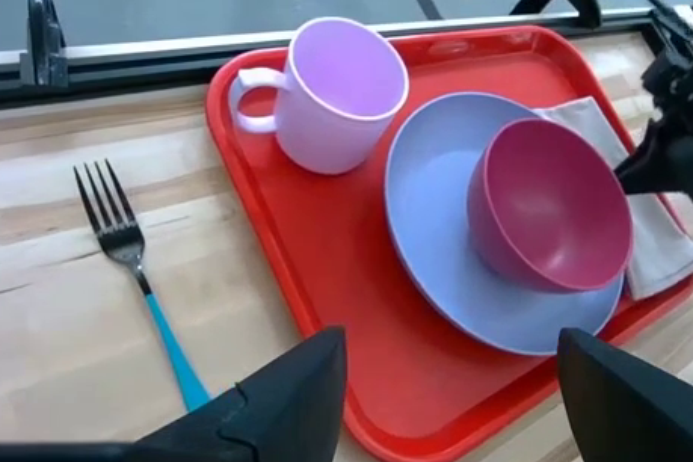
If the wrist camera were remounted upside down, on which side of the gripper would the mug show up in its photos, right or left?

right

Which way, left or right, should a helper shove the mug, as seen by the camera, so the gap between it and the gripper grows?

left

